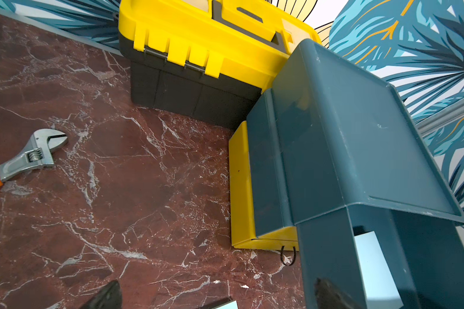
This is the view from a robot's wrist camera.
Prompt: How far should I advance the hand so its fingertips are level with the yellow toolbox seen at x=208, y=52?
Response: about 10.1 in

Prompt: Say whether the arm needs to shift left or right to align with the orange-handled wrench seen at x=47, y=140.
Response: left

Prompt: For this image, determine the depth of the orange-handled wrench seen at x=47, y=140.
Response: about 11.1 in

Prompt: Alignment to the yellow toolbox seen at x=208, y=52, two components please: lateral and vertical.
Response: left: 0.5 in; up: 4.2 in

